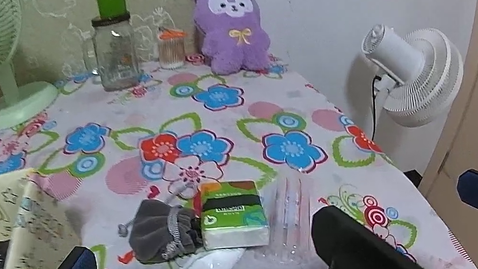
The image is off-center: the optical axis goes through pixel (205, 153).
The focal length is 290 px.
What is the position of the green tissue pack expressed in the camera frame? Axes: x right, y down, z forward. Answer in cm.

2.0, 4.2, 22.9

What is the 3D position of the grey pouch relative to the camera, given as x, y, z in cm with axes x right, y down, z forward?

-3.7, 5.3, 23.0

